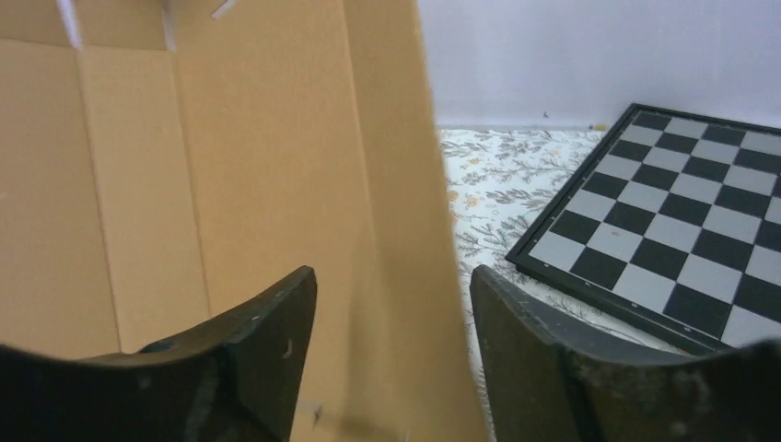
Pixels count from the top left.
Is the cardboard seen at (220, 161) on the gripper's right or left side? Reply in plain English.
I'd say left.
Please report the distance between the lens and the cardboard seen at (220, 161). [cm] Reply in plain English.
Somewhere near 21.1 cm.
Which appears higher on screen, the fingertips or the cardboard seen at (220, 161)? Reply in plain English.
The cardboard seen at (220, 161) is higher in the image.
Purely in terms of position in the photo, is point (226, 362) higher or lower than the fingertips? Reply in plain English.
Point (226, 362) is lower in the photo.
